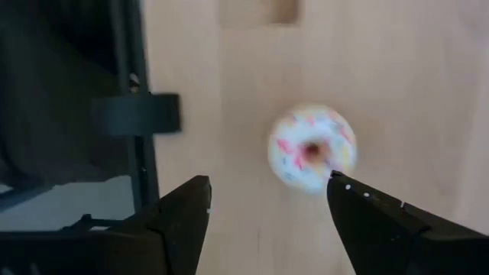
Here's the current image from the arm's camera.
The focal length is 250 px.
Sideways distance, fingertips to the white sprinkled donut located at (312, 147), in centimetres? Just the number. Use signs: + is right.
2.5
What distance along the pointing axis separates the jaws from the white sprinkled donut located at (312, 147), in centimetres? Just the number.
2.9
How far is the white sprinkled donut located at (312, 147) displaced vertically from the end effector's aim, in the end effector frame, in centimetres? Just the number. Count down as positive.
-0.3
